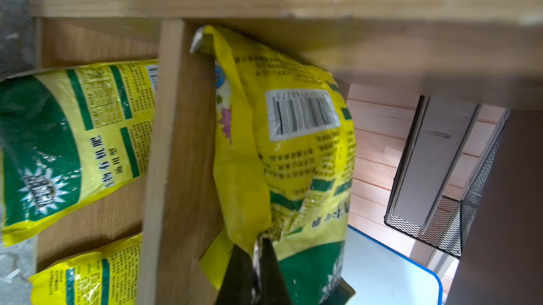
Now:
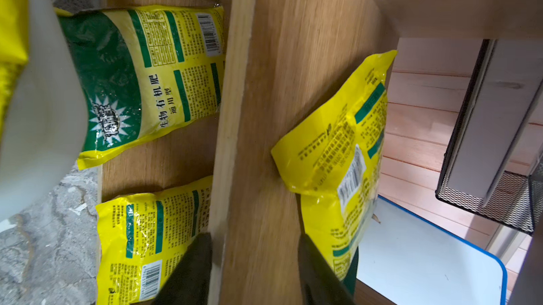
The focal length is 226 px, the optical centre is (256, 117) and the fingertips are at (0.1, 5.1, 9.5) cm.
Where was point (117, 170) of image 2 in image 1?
[55, 233]
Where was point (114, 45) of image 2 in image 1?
[48, 112]
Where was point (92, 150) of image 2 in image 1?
[22, 221]
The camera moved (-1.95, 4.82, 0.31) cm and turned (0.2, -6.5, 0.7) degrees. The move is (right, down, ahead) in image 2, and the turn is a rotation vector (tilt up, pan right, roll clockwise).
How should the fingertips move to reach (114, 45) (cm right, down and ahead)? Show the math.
Match in image 1: (48, 112)
Lens distortion: small
Corrected for the turn = (48, 112) rotated by (-0.2, 6.5, -0.7) degrees = (91, 115)
Shift in y = 115 - 45 = 70 px
Pixels from centre = 115 - 117 = -2 px
Depth = (focal length * move down - pixels from centre * move ahead) / shift = (226 * 4.82 - (-2) * 0.31) / 70 = (1089.32 - (-0.62)) / 70 = 1089.94 / 70 = 15.6 cm
Right of the camera: about -9.8 cm
Down from the camera: about -4.6 cm
Offset = (right, down, depth) - fingertips = (-9.8, -4.6, 15.6) - (0.1, 5.1, 9.5) = (-9.9, -9.7, 6.1) cm
Between the fingers? no
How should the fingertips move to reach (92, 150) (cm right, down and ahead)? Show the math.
Match in image 1: (22, 221)
Lens distortion: small
Corrected for the turn = (22, 221) rotated by (-0.2, 6.5, -0.7) degrees = (71, 214)
Shift in y = 214 - 150 = 64 px
Pixels from centre = 214 - 117 = 97 px
Depth = (focal length * move down - pixels from centre * move ahead) / shift = (226 * 4.82 - 97 * 0.31) / 64 = (1089.32 - 30.07) / 64 = 1059.25 / 64 = 16.6 cm
Right of the camera = (x - centre x) * depth / focal length = (92 - 256) * 16.6 / 226 = -12.0 cm
Down from the camera = (y - centre y) * depth / focal length = (150 - 117) * 16.6 / 226 = 2.4 cm
Offset = (right, down, depth) - fingertips = (-12.0, 2.4, 16.6) - (0.1, 5.1, 9.5) = (-12.1, -2.7, 7.1) cm
Between the fingers? no
